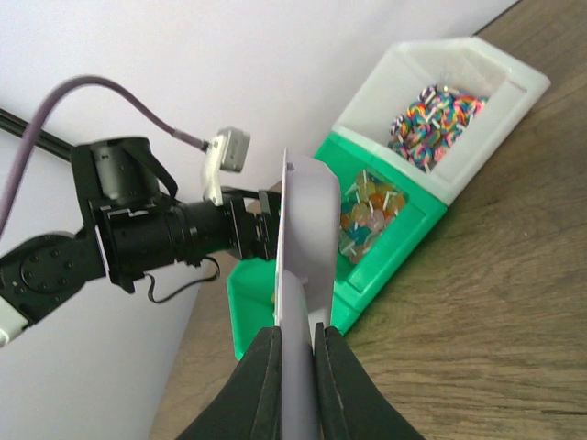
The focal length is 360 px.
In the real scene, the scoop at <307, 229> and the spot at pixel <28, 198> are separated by 83.0cm, point to point.
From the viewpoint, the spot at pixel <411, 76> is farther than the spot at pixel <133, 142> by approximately 8.8cm.
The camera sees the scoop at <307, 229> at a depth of 13.3cm.
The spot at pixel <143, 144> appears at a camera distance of 32.9cm.
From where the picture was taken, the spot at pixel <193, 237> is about 34.4cm away.
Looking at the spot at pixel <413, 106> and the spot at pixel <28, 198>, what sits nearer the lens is the spot at pixel <413, 106>.
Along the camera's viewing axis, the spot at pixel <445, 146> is 35.6cm out.
